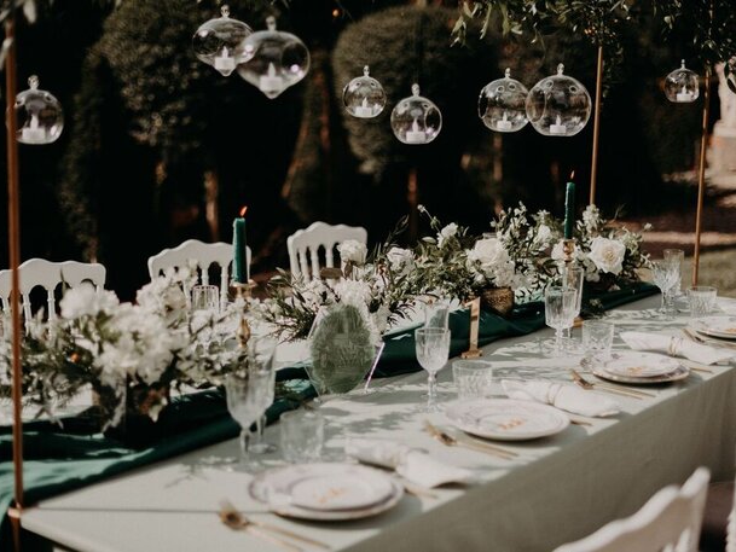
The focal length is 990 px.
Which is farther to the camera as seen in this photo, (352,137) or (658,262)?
(352,137)

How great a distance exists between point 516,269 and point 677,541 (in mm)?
1765

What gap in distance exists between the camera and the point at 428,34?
737 cm

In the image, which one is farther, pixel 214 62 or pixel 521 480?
pixel 214 62

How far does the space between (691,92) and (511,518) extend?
2.68 metres

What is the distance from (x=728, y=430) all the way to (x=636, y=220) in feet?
23.5

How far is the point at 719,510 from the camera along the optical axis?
254 cm

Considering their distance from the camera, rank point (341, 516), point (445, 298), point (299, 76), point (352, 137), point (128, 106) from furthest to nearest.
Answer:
point (352, 137) → point (128, 106) → point (445, 298) → point (299, 76) → point (341, 516)

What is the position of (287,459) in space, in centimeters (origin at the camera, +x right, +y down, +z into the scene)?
(-17, 38, 206)

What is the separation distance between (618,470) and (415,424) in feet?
1.69

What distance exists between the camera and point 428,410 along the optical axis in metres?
2.45

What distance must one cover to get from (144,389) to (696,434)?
1.53 m

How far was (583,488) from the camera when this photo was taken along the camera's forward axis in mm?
2290

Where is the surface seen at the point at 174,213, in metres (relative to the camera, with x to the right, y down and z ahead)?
(-1.30, -0.42, 6.67)

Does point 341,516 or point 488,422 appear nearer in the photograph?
point 341,516

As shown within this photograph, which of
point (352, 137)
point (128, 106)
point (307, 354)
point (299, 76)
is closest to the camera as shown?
point (299, 76)

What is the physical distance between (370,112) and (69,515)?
1830 mm

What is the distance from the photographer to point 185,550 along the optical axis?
67.0 inches

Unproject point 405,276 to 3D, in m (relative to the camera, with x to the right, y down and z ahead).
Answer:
(0.11, 0.00, 2.94)

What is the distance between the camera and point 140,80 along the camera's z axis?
6.02 metres

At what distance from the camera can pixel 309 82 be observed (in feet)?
24.7

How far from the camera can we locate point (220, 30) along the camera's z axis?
280cm

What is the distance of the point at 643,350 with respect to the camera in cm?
300
